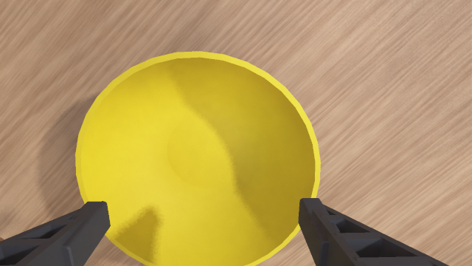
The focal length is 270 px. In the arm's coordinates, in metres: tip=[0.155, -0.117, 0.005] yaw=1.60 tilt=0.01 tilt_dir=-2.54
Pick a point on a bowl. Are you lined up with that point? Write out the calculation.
Bowl: pixel (198, 161)
Where the gripper would land: (216, 142)
Gap right in the image ≈ -0.013 m
Gap up in the image ≈ -0.014 m
Image right, in the arm's axes = (cos(yaw), sin(yaw)) = (cos(1.60), sin(1.60)) = (-0.029, 1.000)
Image up, in the arm's axes = (-sin(yaw), cos(yaw)) = (-1.000, -0.029)
Move = gap right × image right + gap up × image up = -0.013 × (-0.029, 1.000) + (-0.014) × (-1.000, -0.029) = (0.014, -0.013) m
Target = tip + move = (0.155, -0.117) + (0.014, -0.013) = (0.169, -0.130) m
Length of the move = √(0.014² + (-0.013)²) = 0.019 m
Lined up (within 0.02 m)? 0.019 < 0.02, so yes
